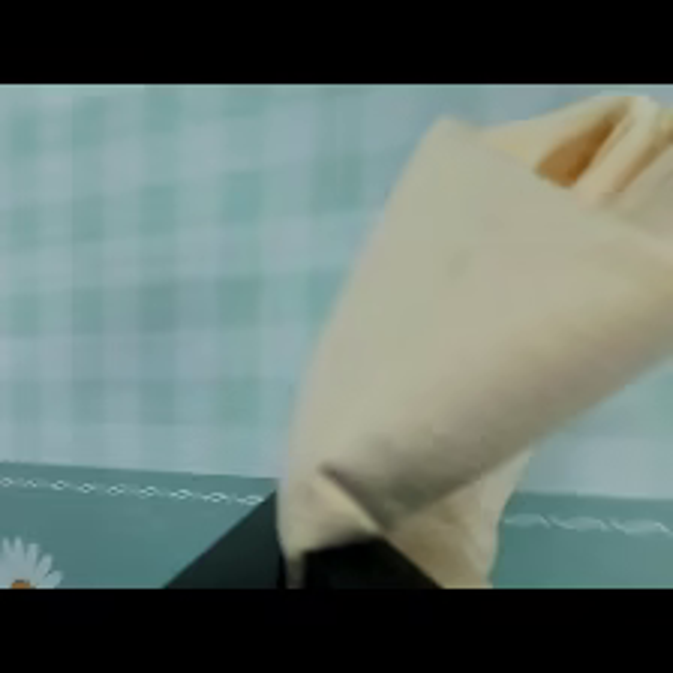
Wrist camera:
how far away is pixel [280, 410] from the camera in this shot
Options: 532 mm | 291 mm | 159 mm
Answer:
532 mm
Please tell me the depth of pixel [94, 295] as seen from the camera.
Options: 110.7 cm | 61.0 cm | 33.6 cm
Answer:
61.0 cm
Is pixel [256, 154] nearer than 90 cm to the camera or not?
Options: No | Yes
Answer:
Yes
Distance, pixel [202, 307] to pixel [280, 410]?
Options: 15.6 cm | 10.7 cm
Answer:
10.7 cm
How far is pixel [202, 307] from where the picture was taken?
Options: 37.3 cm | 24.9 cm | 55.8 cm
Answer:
55.8 cm
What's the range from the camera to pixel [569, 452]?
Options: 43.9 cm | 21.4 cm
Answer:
43.9 cm
